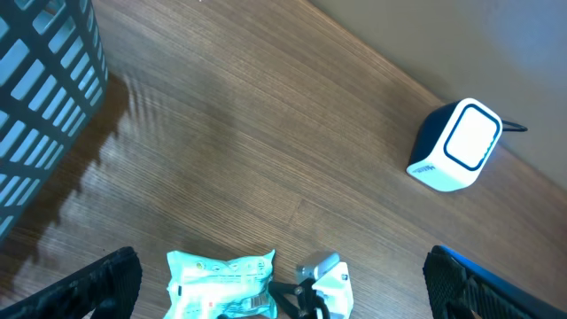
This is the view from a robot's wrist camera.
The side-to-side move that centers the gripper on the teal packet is 7 cm left.
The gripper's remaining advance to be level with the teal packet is 15 cm.
